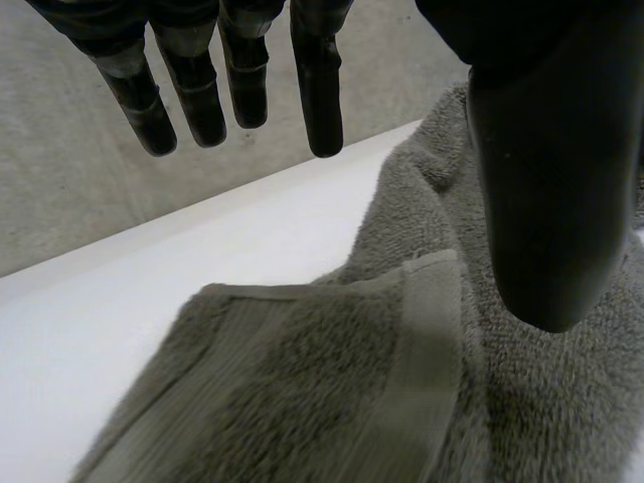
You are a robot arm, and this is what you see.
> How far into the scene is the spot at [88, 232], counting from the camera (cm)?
57.6cm
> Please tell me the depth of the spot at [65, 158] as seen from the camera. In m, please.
0.545m
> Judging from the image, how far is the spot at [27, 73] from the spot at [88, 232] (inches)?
8.6in
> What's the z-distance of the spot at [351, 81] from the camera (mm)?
779mm
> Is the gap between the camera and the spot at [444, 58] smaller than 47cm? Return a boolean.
false
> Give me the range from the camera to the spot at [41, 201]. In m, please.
0.538m
